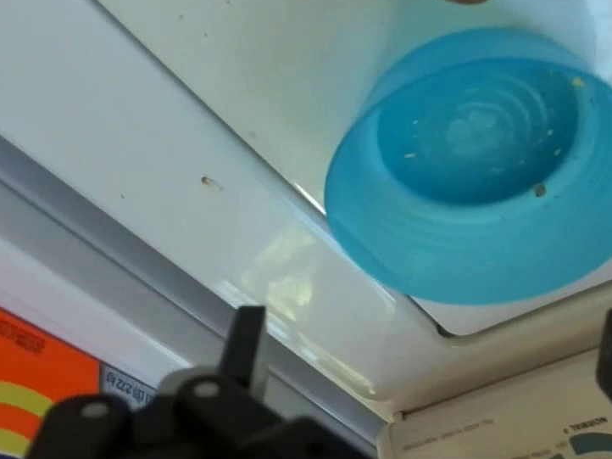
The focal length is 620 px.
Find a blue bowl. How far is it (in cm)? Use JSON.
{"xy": [487, 243], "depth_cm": 29.8}
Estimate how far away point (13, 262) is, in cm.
35.4
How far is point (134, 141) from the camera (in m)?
0.28
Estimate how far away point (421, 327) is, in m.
0.37
